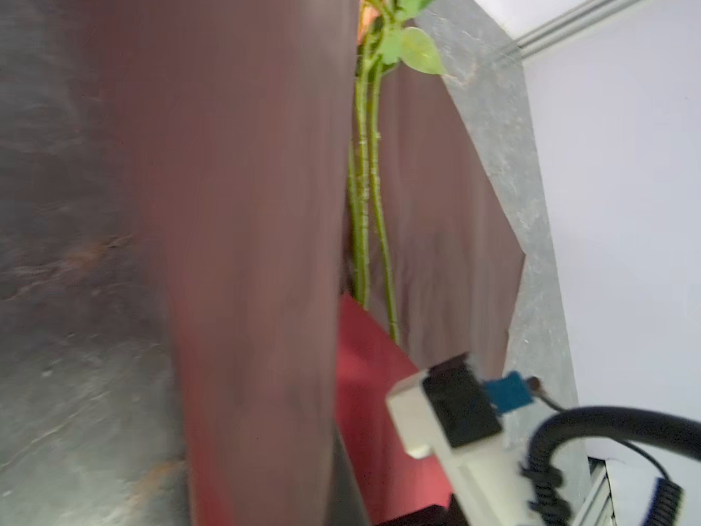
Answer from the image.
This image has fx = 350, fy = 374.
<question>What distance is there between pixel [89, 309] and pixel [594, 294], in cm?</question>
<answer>74.3 cm</answer>
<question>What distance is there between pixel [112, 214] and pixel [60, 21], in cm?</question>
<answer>8.8 cm</answer>
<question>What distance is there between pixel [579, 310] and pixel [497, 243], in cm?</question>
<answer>30.2 cm</answer>
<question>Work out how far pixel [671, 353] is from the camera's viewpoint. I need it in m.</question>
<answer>0.628 m</answer>
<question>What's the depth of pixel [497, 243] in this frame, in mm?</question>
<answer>485 mm</answer>
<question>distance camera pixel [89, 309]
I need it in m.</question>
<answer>0.144 m</answer>
